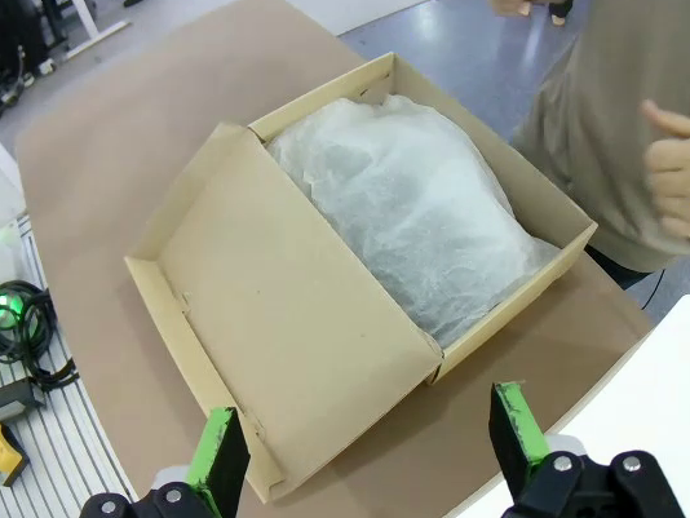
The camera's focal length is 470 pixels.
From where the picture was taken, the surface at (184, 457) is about 45 centimeters away.
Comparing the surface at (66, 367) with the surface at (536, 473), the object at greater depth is the surface at (66, 367).
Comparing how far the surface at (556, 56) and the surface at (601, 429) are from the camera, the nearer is the surface at (601, 429).
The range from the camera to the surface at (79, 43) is 241 centimeters.
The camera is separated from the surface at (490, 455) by 43 centimeters.
